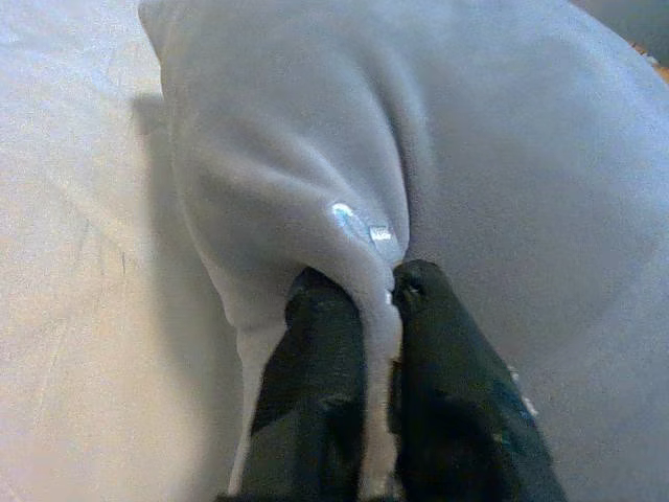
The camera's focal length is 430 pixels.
Query: Camera distance of the spot at pixel 197,115? Use a full sentence.
Result: Along the camera's viewing axis, the spot at pixel 197,115 is 130 millimeters out.
Query: Report the depth value at the spot at pixel 106,327. Use a full sentence.
Result: The camera is separated from the spot at pixel 106,327 by 199 millimeters.
Query: What is the depth value of the spot at pixel 340,195? Use a full sentence.
Result: Measured from the camera, the spot at pixel 340,195 is 90 millimeters away.
Query: The spot at pixel 263,47 vs the spot at pixel 441,358, which is nearer the lens? Use a full sentence.
Result: Of the spot at pixel 263,47 and the spot at pixel 441,358, the camera is closer to the spot at pixel 441,358.
Query: Tell me how far into the scene the spot at pixel 415,352 sits, measured from the camera. Use a full sentence.
Result: Relative to the camera, the spot at pixel 415,352 sits at a depth of 64 millimeters.
Query: In the actual world, the spot at pixel 306,259 is how far from the spot at pixel 263,47? Use a full sentence.
Result: Taking depth into account, the spot at pixel 306,259 and the spot at pixel 263,47 are 78 millimeters apart.
Query: What is the distance between the spot at pixel 441,358 and the spot at pixel 415,352, measured point to point? Use a full sentence.
Result: From the spot at pixel 441,358 to the spot at pixel 415,352 it is 4 millimeters.
